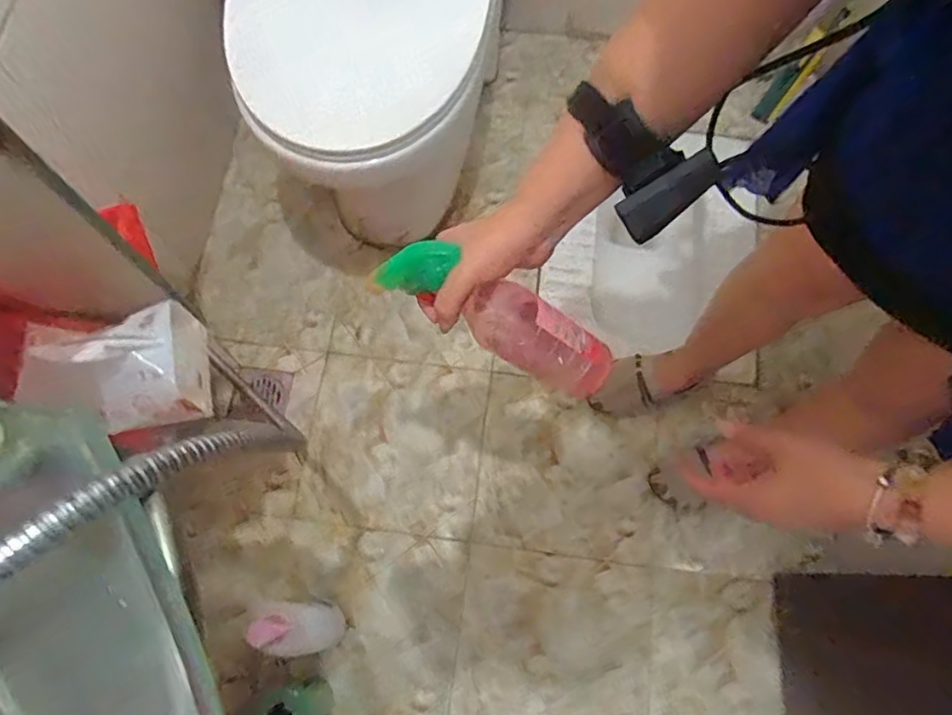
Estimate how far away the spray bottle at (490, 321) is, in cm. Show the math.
Opposite edges: (396, 253), (607, 378)
Physical span ~ 21.4 cm
Apparent span = sqrt((607 - 396)**2 + (378 - 253)**2) = 245 px
Focal length ~ 580 px
Depth = focal length * physical span / apparent span = 580 * 21.4 / 245 = 50.7 cm
